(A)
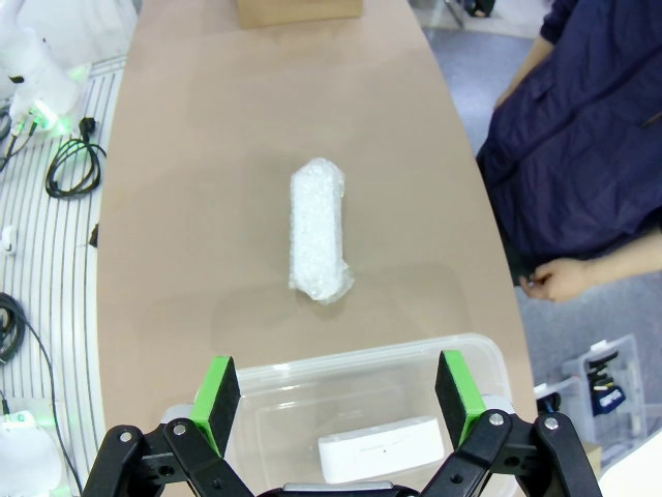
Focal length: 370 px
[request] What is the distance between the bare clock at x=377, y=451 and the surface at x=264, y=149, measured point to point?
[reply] 43.8 centimeters.
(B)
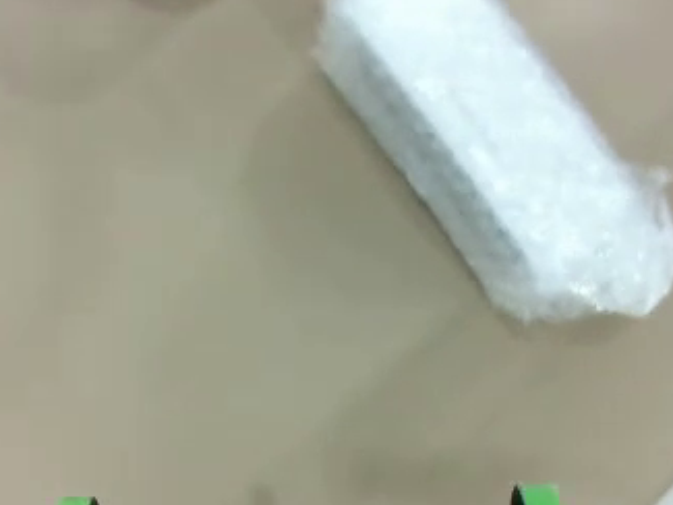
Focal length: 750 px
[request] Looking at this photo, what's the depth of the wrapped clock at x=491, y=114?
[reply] 26.7 centimeters.
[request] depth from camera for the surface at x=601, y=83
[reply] 35.5 centimeters.
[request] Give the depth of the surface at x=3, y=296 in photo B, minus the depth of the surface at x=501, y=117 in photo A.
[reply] -29.0 centimeters.
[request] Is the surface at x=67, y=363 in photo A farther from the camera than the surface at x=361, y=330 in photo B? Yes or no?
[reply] Yes.
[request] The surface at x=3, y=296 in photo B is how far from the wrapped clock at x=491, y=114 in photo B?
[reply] 23.1 centimeters.
